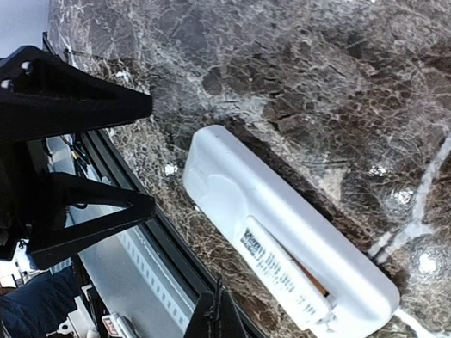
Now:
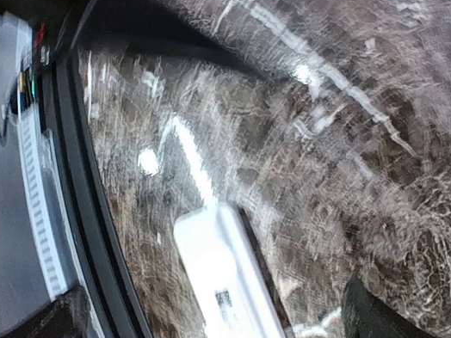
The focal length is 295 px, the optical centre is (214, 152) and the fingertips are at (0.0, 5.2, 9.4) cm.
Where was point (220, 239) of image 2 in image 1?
[210, 168]
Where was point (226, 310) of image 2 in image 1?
[261, 257]
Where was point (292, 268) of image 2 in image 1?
[320, 153]
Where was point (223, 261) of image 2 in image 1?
[226, 193]
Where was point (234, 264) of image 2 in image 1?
[238, 190]
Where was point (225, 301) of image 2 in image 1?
[252, 245]
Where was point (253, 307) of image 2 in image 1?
[289, 234]
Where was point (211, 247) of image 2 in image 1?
[209, 183]
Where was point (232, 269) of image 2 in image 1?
[239, 198]
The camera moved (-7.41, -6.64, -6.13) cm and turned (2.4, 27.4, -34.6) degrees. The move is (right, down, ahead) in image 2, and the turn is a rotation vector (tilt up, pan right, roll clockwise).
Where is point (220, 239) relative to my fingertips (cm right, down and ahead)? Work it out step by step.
In image 1: (210, 168)
Lens distortion: small
Without the rotation = (210, 168) rotated by (-2.4, -27.4, 34.6) degrees = (51, 131)
Shift in x = 51 - 220 = -169 px
Pixels from centre = 51 - 214 = -163 px
Depth = (focal length × move right - pixels from centre × move ahead) / shift = (295 × (-7.41) - (-163) × (-6.13)) / (-169) = (-2185.95 - 999.19) / (-169) = -3185.14 / (-169) = 18.8 cm
Right of the camera = (x - centre x) × depth / focal length = (220 - 214) × 18.8 / 295 = 0.4 cm
Down from the camera = (y - centre y) × depth / focal length = (239 - 152) × 18.8 / 295 = 5.5 cm
From the fingertips = (right, down, depth) - fingertips = (0.4, 5.5, 18.8) - (0.0, 5.2, 9.4) = (0.4, 0.3, 9.4) cm
If I closed now, would that point be between the fingertips? no
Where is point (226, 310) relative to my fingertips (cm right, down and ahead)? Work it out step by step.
In image 1: (261, 257)
Lens distortion: noticeable, but triangulation still works here
Without the rotation = (261, 257) rotated by (-2.4, -27.4, 34.6) degrees = (42, 245)
Shift in x = 42 - 226 = -184 px
Pixels from centre = 42 - 214 = -172 px
Depth = (focal length × move right - pixels from centre × move ahead) / shift = (295 × (-7.41) - (-172) × (-6.13)) / (-184) = (-2185.95 - 1054.36) / (-184) = -3240.31 / (-184) = 17.6 cm
Right of the camera ≈ 0.8 cm
Down from the camera ≈ 10.5 cm
From the fingertips = (right, down, depth) - fingertips = (0.8, 10.5, 17.6) - (0.0, 5.2, 9.4) = (0.8, 5.3, 8.2) cm
If I closed now, would that point be between the fingertips? no
